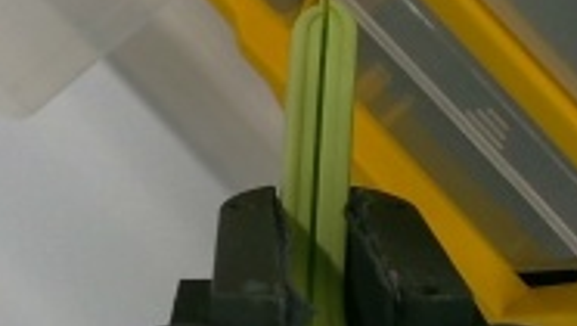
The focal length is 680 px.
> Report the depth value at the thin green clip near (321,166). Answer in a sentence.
The z-distance from the camera to the thin green clip near (321,166) is 86 mm.
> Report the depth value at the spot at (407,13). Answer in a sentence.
The z-distance from the camera to the spot at (407,13) is 169 mm.
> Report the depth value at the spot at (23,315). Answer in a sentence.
The z-distance from the camera to the spot at (23,315) is 234 mm.
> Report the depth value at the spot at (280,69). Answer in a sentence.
The z-distance from the camera to the spot at (280,69) is 246 mm.
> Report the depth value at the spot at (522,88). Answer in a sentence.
The z-distance from the camera to the spot at (522,88) is 155 mm.
